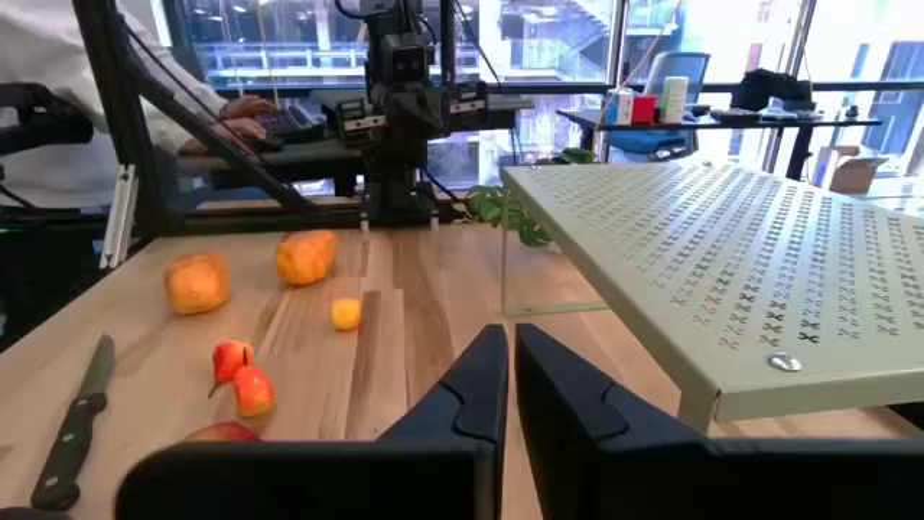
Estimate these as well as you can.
Question: How does the arm need to move the fingertips, in the gripper frame, to reach the black-handled knife @ (55,493)? Tell me briefly.
Answer: 25.3 centimetres left, 16.5 centimetres down and 10.8 centimetres forward.

Question: How does the arm need to move the fingertips, in the gripper frame, to reach the thin dark blade @ (94,383)? Tell me briefly.
Answer: 31.5 centimetres left, 16.7 centimetres down and 21.7 centimetres forward.

Question: How does the arm need to move the fingertips, in the gripper frame, to reach the red fruit @ (251,383)? Tell me briefly.
Answer: 17.2 centimetres left, 14.7 centimetres down and 19.0 centimetres forward.

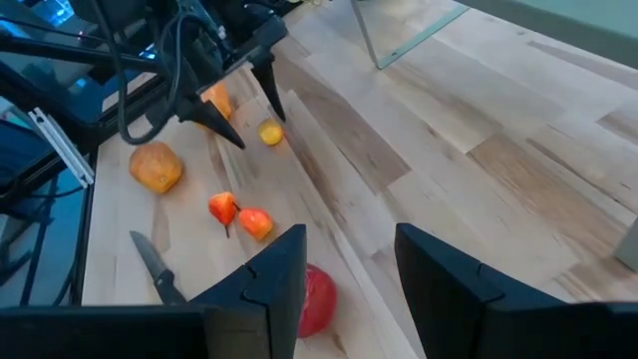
Question: How does the arm need to move the fingertips, in the gripper frame, to reach the black-handled knife @ (162,275)? Tell me briefly.
Answer: 18.7 centimetres left, 16.2 centimetres down and 19.1 centimetres forward.

Question: How does the arm need to move the fingertips, in the gripper frame, to reach the red fruit @ (320,302)? Tell me briefly.
Answer: 1.4 centimetres left, 10.7 centimetres down and 8.8 centimetres forward.

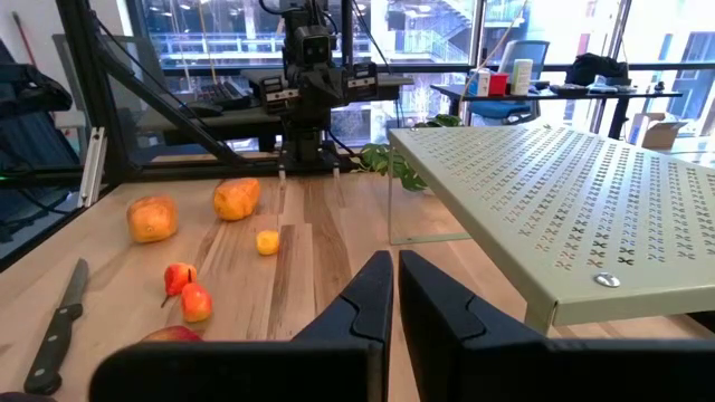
Question: How does the arm need to move the fingertips, in the gripper frame, to reach the black-handled knife @ (43,381)? Tell me briefly.
Answer: 25.3 centimetres left, 16.5 centimetres down and 10.8 centimetres forward.

Question: How does the arm need to move the fingertips, in the gripper frame, to reach the thin dark blade @ (75,288)? Tell me briefly.
Answer: 32.3 centimetres left, 16.7 centimetres down and 23.0 centimetres forward.

